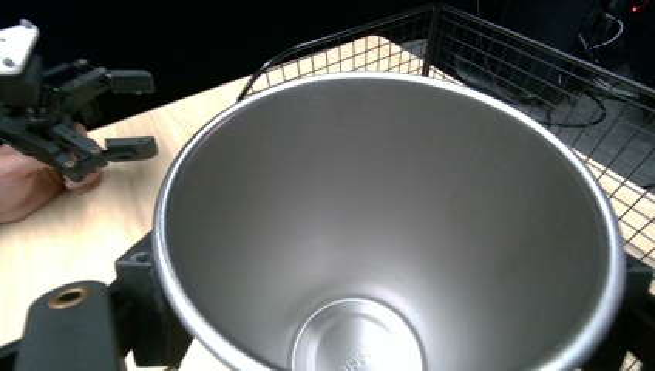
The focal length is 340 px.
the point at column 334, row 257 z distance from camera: 12.8 centimetres
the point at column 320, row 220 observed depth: 11.9 centimetres
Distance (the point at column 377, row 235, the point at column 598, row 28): 189.4 centimetres
